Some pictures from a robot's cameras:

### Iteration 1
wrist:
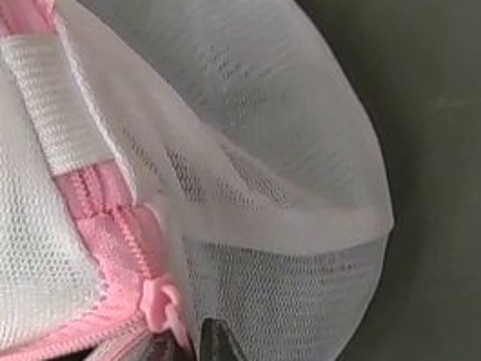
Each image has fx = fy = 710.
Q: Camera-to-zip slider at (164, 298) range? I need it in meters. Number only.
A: 0.127
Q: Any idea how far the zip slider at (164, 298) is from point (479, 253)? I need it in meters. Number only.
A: 0.122

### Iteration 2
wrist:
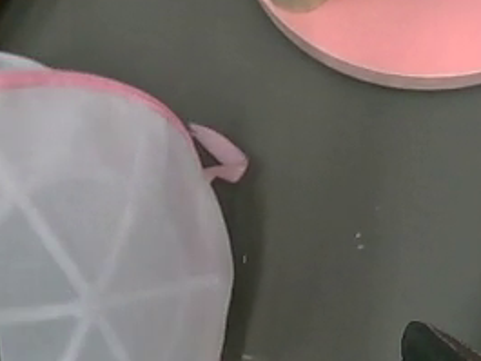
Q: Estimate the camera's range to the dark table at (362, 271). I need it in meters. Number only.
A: 0.313
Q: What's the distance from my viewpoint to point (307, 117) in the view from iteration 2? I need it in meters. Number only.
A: 0.333
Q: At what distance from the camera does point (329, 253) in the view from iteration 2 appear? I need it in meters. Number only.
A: 0.317
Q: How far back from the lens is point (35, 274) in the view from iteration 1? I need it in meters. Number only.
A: 0.125
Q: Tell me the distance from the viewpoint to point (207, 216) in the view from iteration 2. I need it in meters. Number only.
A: 0.276
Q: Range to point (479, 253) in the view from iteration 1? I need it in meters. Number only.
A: 0.214
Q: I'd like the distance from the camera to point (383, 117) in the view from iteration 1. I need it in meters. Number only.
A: 0.228
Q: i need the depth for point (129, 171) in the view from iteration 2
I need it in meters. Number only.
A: 0.245
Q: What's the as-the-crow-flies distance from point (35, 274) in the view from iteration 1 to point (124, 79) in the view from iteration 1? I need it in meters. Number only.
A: 0.040
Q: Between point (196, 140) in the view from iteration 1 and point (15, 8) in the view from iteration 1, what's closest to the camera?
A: point (15, 8) in the view from iteration 1
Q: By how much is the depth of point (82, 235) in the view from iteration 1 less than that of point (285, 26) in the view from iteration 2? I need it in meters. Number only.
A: 0.192
